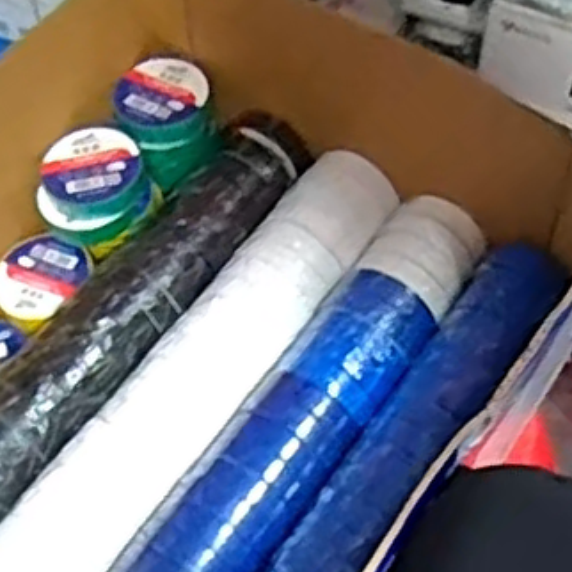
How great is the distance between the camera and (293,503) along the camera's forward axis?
606mm

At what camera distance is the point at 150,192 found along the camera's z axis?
2.435ft

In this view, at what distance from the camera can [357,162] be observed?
71.0 centimetres

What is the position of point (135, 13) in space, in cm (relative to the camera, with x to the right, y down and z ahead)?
(-10.1, -18.4, 71.7)

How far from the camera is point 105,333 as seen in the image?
66.2 cm

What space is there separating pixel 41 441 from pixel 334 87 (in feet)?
0.926

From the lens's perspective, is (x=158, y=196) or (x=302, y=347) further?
(x=158, y=196)

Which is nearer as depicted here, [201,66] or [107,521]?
[107,521]

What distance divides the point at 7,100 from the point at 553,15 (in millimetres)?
424

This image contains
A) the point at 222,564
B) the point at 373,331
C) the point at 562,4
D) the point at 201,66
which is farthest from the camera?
the point at 562,4

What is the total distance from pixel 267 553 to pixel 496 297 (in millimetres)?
204

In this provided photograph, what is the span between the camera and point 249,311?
65.7cm

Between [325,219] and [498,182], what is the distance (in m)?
0.112

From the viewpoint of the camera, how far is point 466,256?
27.05 inches

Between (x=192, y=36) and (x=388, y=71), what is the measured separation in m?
0.155

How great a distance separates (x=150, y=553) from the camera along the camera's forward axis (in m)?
0.576

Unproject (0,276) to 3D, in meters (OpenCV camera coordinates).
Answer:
(-0.191, -0.007, 0.718)

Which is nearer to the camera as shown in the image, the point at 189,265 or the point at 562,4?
the point at 189,265

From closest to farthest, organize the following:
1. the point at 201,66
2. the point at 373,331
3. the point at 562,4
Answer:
the point at 373,331 < the point at 201,66 < the point at 562,4

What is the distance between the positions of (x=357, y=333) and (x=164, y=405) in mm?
123

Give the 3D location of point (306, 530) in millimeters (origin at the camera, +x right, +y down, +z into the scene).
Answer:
(11, 134, 590)

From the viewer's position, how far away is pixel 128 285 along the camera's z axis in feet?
2.208

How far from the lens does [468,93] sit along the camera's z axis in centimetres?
61.4
